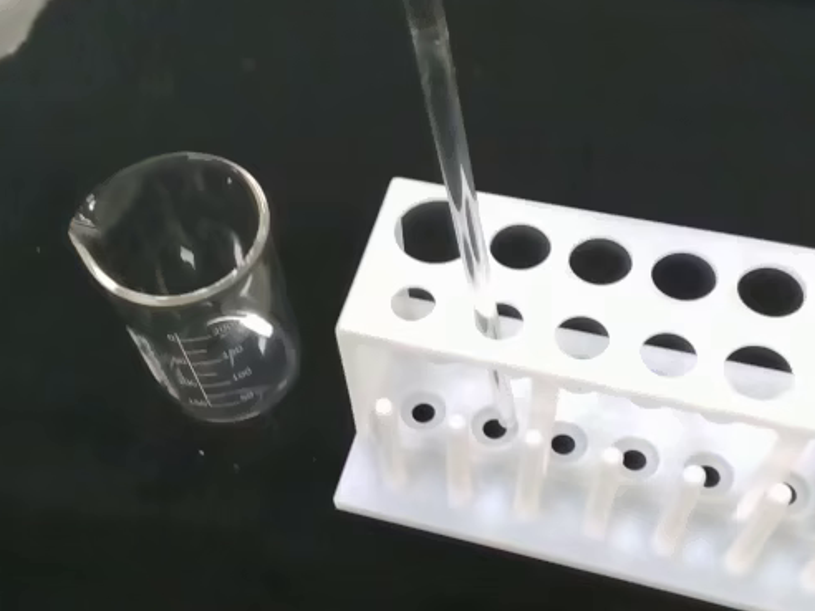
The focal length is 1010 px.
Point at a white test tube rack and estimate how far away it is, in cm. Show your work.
Position in the image: (714, 446)
Opposite edges: (614, 575), (677, 228)
Size in the image = √((677 − 614)² + (575 − 228)²) = 353 px
True size ≈ 13.1 cm
Distance from the camera = focal length × true size ÷ size in the image = 1010 × 13.1 ÷ 353 = 37.5 cm
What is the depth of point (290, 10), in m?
0.559
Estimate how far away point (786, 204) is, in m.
0.467
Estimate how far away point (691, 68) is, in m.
0.515
